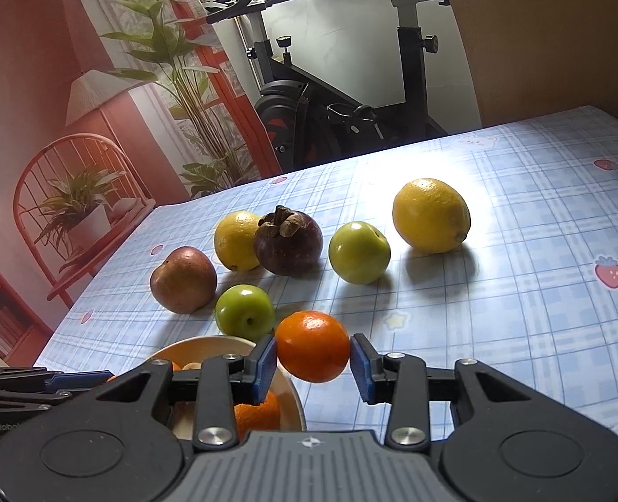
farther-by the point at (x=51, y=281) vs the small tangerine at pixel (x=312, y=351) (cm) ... 61.2
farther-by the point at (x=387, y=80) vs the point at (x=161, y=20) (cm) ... 35.0
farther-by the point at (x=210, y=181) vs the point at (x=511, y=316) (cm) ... 90.1
